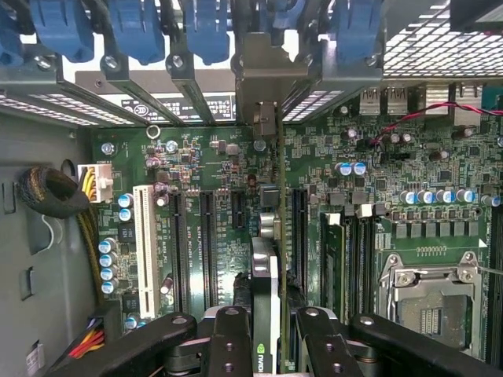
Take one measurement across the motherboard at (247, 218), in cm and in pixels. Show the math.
Real size ~ 27.6 cm
Opposite edges: (96, 206), (490, 238)
Size in the image = sqrt((490 - 96)**2 + (238 - 206)**2) = 395 px
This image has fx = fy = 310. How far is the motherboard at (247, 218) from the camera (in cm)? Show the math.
Distance from the camera = focal length * real size / size in the image = 310 * 27.6 / 395 = 21.7 cm
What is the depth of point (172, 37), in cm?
9.2
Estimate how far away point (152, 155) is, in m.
0.20
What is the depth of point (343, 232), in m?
0.18
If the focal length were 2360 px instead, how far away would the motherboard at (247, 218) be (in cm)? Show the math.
Distance from the camera = focal length * real size / size in the image = 2360 * 27.6 / 395 = 164.9 cm
